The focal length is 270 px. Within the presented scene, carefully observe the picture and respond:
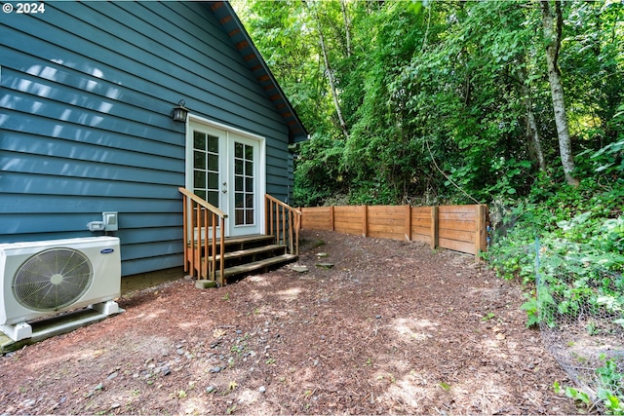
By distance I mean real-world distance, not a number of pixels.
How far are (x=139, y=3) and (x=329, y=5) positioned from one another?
26.2ft

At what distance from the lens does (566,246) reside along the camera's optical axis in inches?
104

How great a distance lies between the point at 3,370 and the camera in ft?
5.71

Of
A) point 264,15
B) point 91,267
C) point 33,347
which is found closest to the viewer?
point 33,347

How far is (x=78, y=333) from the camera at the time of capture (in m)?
2.23

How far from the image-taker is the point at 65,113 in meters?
2.71

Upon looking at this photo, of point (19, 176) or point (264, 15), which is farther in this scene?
point (264, 15)

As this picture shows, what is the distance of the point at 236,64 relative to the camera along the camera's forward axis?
4645mm

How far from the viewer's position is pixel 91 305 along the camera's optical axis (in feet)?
8.56

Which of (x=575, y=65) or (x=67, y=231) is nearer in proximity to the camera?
(x=67, y=231)

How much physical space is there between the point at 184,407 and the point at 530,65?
615 cm

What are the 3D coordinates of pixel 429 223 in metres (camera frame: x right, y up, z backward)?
(2.28, -0.30, -5.29)

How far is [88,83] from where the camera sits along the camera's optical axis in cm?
288

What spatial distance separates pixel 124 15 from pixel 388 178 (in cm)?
636

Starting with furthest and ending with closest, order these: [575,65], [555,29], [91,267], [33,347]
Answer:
[575,65], [555,29], [91,267], [33,347]

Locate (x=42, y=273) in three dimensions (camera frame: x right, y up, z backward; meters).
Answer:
(-2.12, -0.51, -2.15)

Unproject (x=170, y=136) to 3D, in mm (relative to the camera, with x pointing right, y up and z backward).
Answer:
(-1881, 944, -3615)

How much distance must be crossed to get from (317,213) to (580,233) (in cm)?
651

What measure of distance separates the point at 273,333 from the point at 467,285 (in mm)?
2344

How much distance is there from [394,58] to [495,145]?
3101 mm

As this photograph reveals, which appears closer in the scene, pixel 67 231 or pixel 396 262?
pixel 67 231

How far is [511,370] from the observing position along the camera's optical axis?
1682mm

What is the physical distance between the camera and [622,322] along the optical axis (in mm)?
1699
